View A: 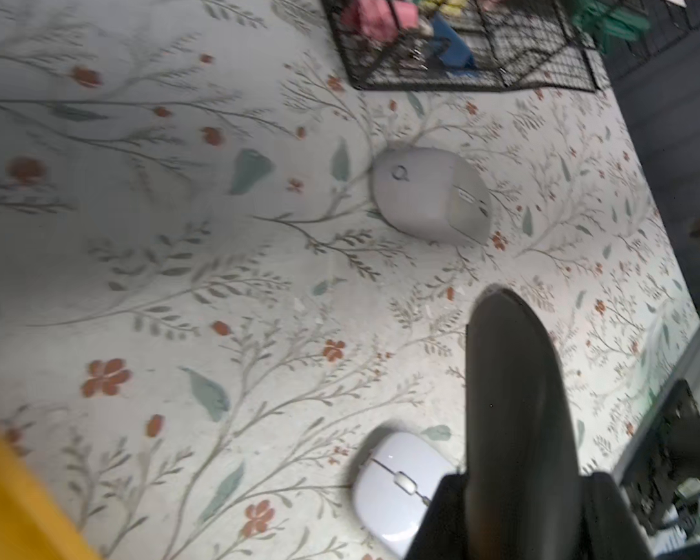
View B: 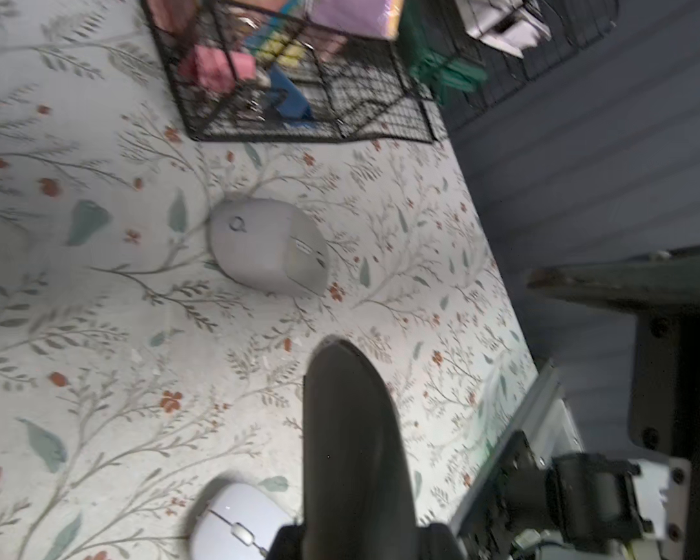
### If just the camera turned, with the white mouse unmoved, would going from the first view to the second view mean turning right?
yes

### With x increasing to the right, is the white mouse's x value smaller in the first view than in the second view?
no

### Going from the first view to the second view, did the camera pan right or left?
right

